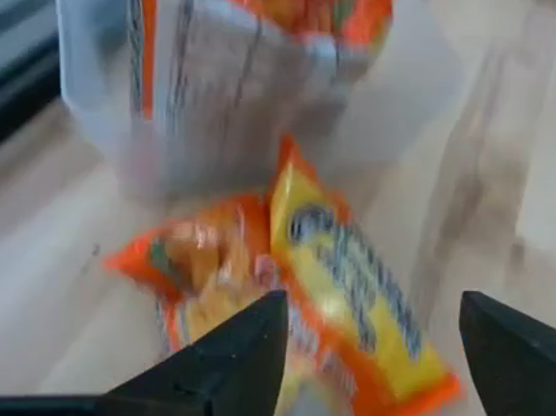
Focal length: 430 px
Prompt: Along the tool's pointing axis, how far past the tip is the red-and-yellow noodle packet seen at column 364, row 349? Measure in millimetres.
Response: 48 mm

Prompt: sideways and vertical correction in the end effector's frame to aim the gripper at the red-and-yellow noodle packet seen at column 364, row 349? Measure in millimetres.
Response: 1 mm right, then 46 mm down

